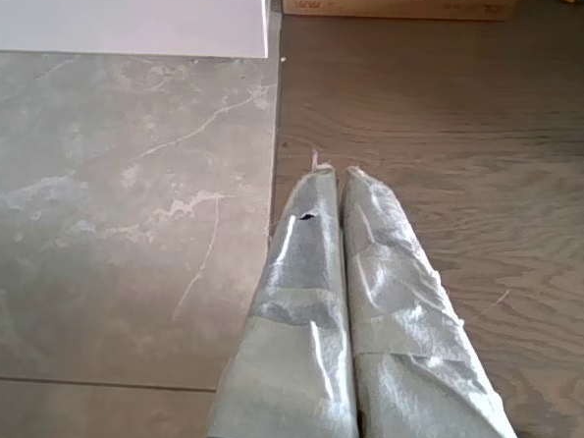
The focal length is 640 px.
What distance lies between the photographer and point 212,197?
0.765m

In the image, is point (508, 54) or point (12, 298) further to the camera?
point (508, 54)

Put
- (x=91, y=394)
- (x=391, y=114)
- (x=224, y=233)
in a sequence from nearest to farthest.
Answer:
1. (x=91, y=394)
2. (x=224, y=233)
3. (x=391, y=114)

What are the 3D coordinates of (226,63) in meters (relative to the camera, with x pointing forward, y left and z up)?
(0.834, 0.087, 0.208)

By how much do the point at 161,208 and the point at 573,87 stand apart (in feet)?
1.815

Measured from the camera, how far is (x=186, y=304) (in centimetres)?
71.8

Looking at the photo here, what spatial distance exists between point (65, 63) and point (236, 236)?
0.342 m

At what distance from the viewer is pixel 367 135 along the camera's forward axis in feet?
2.610

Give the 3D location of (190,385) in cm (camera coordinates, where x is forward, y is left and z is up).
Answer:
(68.7, 11.1, -18.4)

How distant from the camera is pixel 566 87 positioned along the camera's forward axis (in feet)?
2.690

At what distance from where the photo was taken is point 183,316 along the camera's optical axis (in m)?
0.714

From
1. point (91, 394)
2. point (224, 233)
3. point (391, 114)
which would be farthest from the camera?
point (391, 114)

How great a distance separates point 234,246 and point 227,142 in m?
0.138

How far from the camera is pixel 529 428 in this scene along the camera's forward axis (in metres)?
0.676

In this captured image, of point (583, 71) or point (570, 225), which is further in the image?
point (583, 71)

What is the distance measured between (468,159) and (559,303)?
203 millimetres

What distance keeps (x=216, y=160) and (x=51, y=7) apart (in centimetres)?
25.6

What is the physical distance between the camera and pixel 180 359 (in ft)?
2.283

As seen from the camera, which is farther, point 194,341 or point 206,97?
point 206,97

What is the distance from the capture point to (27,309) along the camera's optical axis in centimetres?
71.6

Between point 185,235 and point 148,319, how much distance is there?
0.357ft

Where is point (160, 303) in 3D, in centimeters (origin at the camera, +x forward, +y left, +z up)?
(71.8, 15.1, -9.8)

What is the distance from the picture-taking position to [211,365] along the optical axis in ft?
2.274
